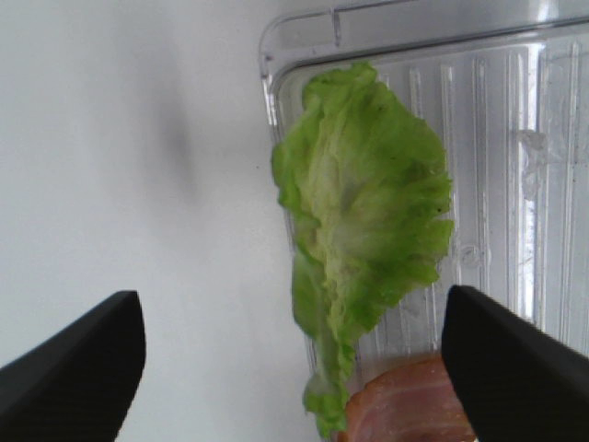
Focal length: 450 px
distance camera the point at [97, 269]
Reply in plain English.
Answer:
About 7.3 inches.
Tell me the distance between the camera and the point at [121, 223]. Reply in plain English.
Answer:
Close to 7.1 inches.
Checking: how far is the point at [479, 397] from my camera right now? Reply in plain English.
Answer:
I'd say 4.0 inches.
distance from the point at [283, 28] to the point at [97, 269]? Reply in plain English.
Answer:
4.7 inches
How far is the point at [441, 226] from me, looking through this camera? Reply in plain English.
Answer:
Maybe 6.9 inches.
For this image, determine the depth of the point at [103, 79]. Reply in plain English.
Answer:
The camera is 6.4 inches from the point at [103, 79].
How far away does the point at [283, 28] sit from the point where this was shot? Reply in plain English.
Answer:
That's 6.2 inches.
